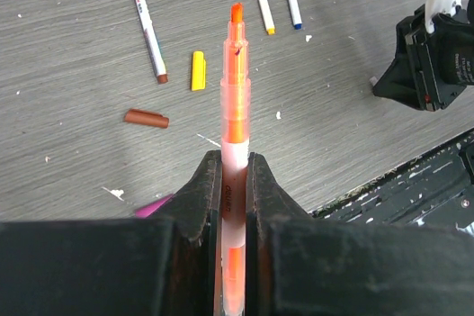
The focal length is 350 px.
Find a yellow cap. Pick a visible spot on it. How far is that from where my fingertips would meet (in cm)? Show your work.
Where the fingertips would meet: at (231, 159), depth ≈ 14.9 cm
Yellow cap: at (199, 64), depth ≈ 36.7 cm
Ahead = object depth - fingertip depth = 36.7 - 14.9 = 21.8 cm
Right of the fingertips ≈ -3.7 cm
Down from the fingertips ≈ -7.4 cm
Total distance = √(ahead² + right² + down²) = √(21.8² + (-3.7)² + (-7.4)²) = 23.3 cm
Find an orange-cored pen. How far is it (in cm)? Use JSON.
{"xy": [235, 84], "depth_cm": 11.4}
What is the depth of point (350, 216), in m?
0.413
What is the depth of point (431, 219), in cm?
45.1
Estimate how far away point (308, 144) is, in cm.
40.9
